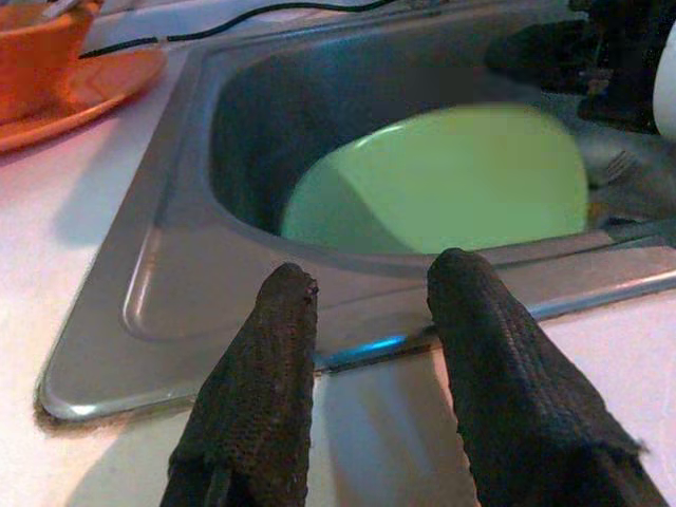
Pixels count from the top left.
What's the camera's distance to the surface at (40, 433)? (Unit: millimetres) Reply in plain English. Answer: The camera is separated from the surface at (40, 433) by 108 millimetres.
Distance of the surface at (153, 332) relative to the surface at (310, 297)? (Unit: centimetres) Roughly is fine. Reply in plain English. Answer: The actual distance between the surface at (310, 297) and the surface at (153, 332) is close to 6 centimetres.
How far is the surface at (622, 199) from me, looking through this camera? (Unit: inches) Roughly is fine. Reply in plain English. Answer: The distance between the lens and the surface at (622, 199) is 18 inches.
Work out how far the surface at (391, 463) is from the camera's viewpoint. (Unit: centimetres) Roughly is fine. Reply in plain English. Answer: The distance between the lens and the surface at (391, 463) is 10 centimetres.
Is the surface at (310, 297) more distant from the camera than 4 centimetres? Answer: Yes
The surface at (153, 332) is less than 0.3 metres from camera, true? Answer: Yes
